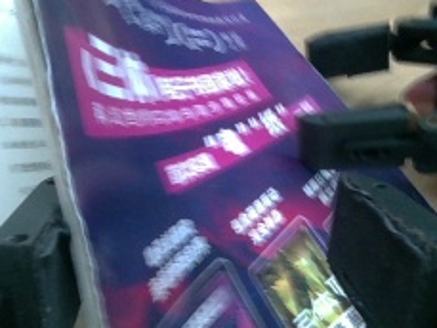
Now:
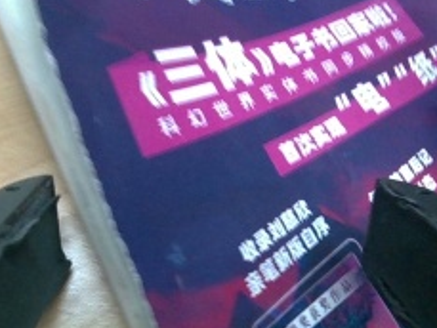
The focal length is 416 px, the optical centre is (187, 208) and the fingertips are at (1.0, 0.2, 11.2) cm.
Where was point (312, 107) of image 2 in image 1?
[188, 141]
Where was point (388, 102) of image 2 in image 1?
[244, 146]
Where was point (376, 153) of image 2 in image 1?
[237, 187]
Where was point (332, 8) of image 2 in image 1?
[200, 63]
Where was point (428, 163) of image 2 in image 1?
[275, 198]
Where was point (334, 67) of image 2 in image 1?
[203, 112]
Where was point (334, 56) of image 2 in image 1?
[202, 102]
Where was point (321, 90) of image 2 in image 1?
[194, 128]
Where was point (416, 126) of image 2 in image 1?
[267, 168]
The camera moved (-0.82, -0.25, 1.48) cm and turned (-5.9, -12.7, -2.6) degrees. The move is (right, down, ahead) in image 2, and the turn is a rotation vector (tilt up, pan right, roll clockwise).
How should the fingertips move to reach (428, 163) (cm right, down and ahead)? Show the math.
In image 1: (275, 198)
Lens distortion: small
Corrected for the turn = (275, 198) rotated by (5.9, 12.7, 2.6) degrees = (380, 159)
Parallax in x = 380 - 428 = -48 px
Pixels from centre = 380 - 187 = 193 px
Depth = (focal length * move right - pixels from centre * move ahead) / parallax = (416 * (-0.82) - 193 * 1.48) / (-48) = (-341.12 - 285.64) / (-48) = -626.76 / (-48) = 13.1 cm
Right of the camera = (x - centre x) * depth / focal length = (428 - 187) * 13.1 / 416 = 7.6 cm
Down from the camera = (y - centre y) * depth / focal length = (163 - 208) * 13.1 / 416 = -1.4 cm
Offset = (right, down, depth) - fingertips = (7.6, -1.4, 13.1) - (1.0, 0.2, 11.2) = (6.6, -1.6, 1.9) cm
Between the fingers? no
